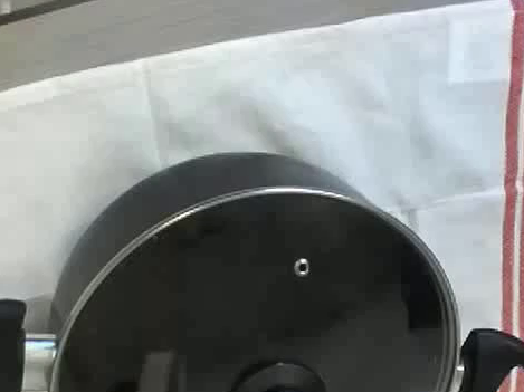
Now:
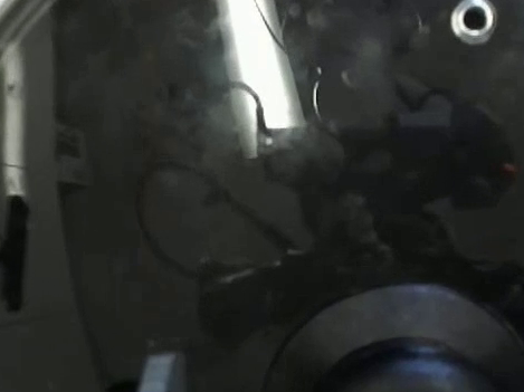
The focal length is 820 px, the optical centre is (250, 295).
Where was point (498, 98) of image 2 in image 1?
[316, 284]
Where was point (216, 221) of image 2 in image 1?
[204, 339]
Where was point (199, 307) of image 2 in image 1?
[197, 373]
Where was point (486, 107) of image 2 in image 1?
[311, 288]
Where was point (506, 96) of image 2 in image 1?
[319, 283]
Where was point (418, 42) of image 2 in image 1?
[285, 267]
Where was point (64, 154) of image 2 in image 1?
[136, 317]
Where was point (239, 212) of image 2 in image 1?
[214, 335]
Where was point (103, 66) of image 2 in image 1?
[154, 282]
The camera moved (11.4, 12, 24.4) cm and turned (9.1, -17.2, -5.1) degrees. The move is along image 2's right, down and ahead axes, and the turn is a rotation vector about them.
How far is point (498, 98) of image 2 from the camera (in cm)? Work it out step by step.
Match in image 1: (316, 284)
Lens distortion: small
With the camera's turn undone = (316, 284) rotated by (-9.1, 17.2, 5.1) degrees = (575, 438)
Disparity in y = 438 - 98 = 340 px
Pixels from centre = 438 - 295 = 143 px
Depth = (focal length * move down - pixels from centre * move ahead) / disparity = (820 * 12 - 143 * 24.4) / 340 = (9840 - 3489.2) / 340 = 6350.8 / 340 = 18.7 cm
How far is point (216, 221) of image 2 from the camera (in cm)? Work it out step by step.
Match in image 1: (204, 339)
Lens distortion: small
With the camera's turn undone = (204, 339) rotated by (-9.1, 17.2, 5.1) degrees = (446, 483)
Disparity in y = 483 - 221 = 262 px
Pixels from centre = 483 - 295 = 188 px
Depth = (focal length * move down - pixels from centre * move ahead) / disparity = (820 * 12 - 188 * 24.4) / 262 = (9840 - 4587.2) / 262 = 5252.8 / 262 = 20.0 cm
